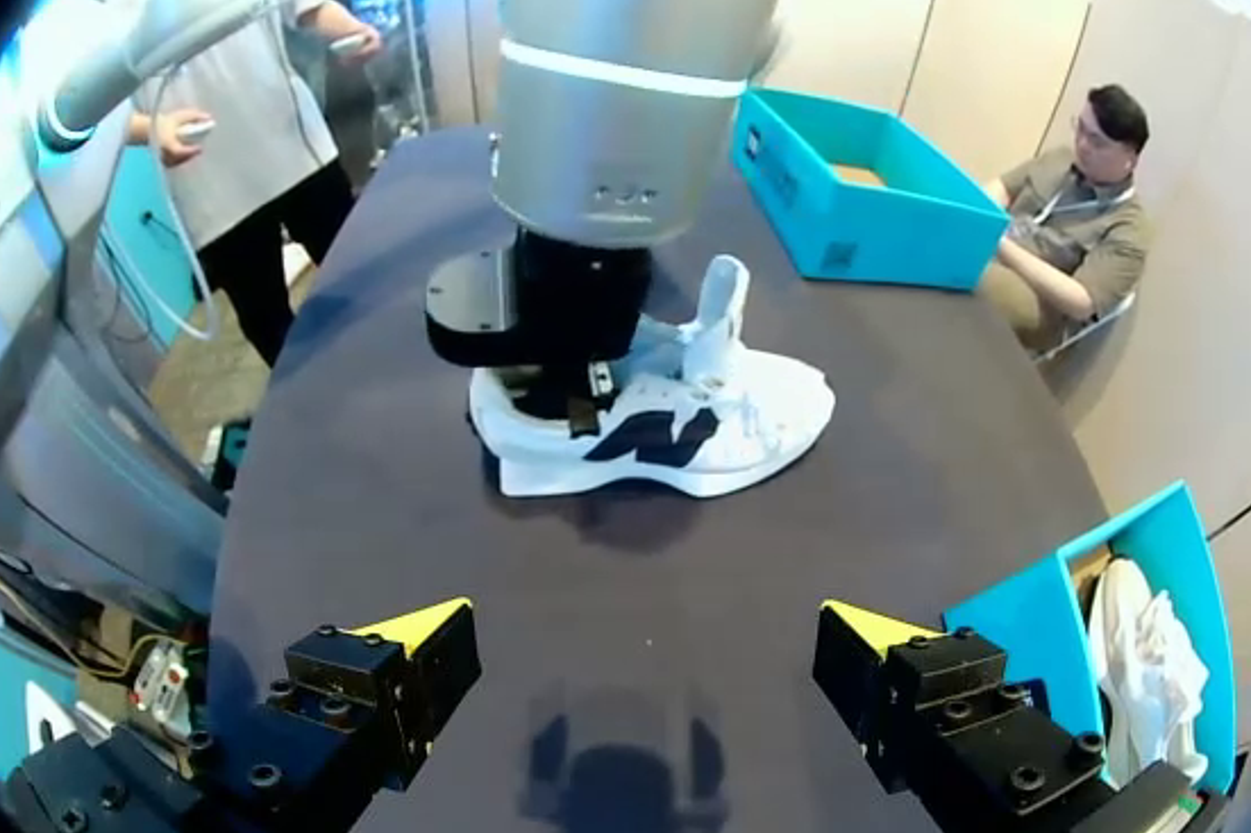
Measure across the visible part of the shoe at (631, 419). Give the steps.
True size: about 24.3 cm
Endpoints: (500, 481), (772, 354)
Size in the image = sqrt((772 - 500)^2 + (481 - 354)^2) = 300 px
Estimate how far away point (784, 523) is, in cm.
37.0
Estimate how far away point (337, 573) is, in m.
0.320
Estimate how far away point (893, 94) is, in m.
1.749
